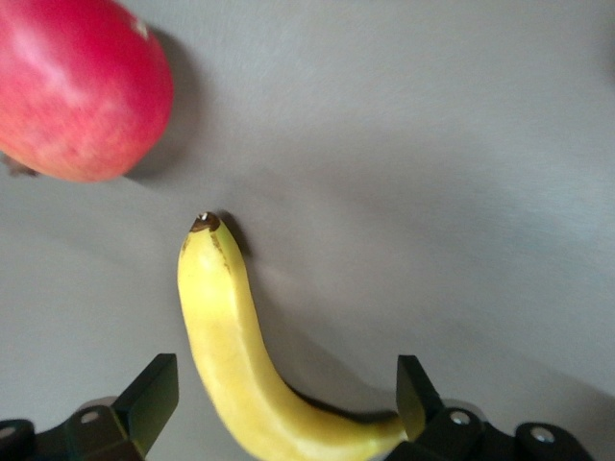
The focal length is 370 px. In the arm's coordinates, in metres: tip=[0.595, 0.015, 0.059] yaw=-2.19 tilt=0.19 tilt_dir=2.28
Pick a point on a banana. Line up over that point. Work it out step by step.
Banana: at (267, 418)
Where the gripper would land: (298, 306)
Error right in the image ≈ -0.017 m
Error up in the image ≈ -0.052 m
Image right, in the arm's axes = (cos(yaw), sin(yaw)) = (cos(-2.19), sin(-2.19)) = (-0.580, -0.814)
Image up, in the arm's axes = (-sin(yaw), cos(yaw)) = (0.814, -0.580)
Move = error right × image right + error up × image up = -0.017 × (-0.580, -0.814) + (-0.052) × (0.814, -0.580) = (-0.032, 0.044) m
Target = tip + move = (0.595, 0.015) + (-0.032, 0.044) = (0.563, 0.059) m
Length of the move = √((-0.032)² + 0.044²) = 0.054 m
Lined up before moving (within 0.02 m)? 0.054 ≥ 0.02, so no
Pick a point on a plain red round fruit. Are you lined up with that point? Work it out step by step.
Plain red round fruit: at (86, 81)
Where the gripper would land: (298, 306)
Error right in the image ≈ -0.068 m
Error up in the image ≈ 0.122 m
Image right, in the arm's axes = (cos(yaw), sin(yaw)) = (cos(-2.19), sin(-2.19)) = (-0.580, -0.814)
Image up, in the arm's axes = (-sin(yaw), cos(yaw)) = (0.814, -0.580)
Move = error right × image right + error up × image up = -0.068 × (-0.580, -0.814) + 0.122 × (0.814, -0.580) = (0.139, -0.015) m
Target = tip + move = (0.595, 0.015) + (0.139, -0.015) = (0.734, 0.000) m
Length of the move = √(0.139² + (-0.015)²) = 0.140 m
Lined up (within 0.02 m)? 0.140 ≥ 0.02, so no
